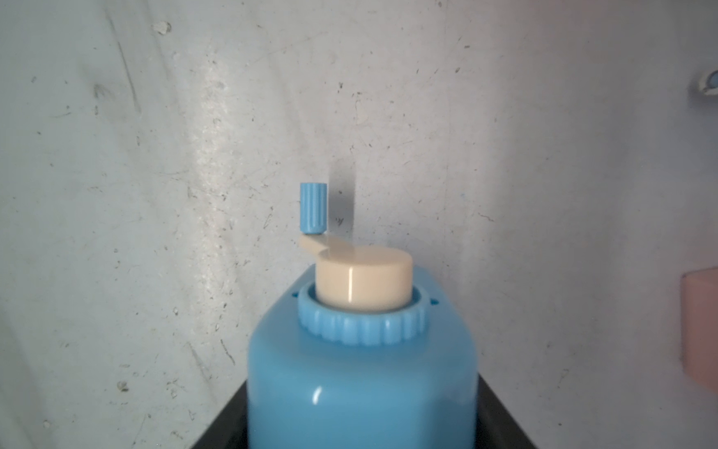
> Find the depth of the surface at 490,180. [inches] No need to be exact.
5
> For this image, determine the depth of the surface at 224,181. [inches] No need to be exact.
5
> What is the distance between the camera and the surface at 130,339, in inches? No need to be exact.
5
